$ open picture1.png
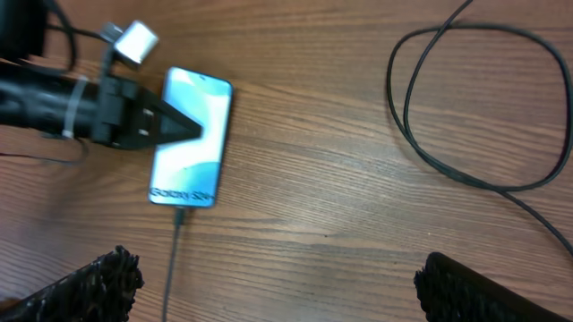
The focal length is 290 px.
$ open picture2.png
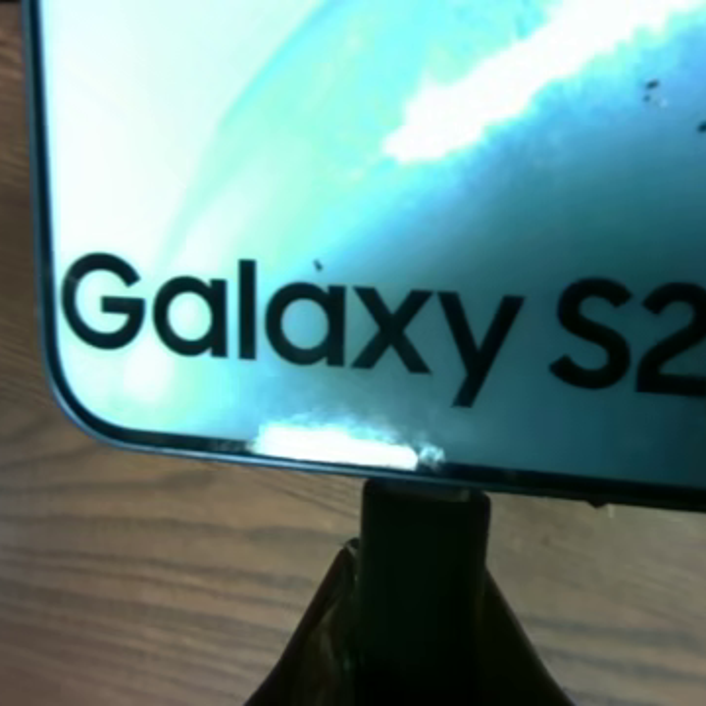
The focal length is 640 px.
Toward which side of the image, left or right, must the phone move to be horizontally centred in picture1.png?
right
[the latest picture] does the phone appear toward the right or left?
right
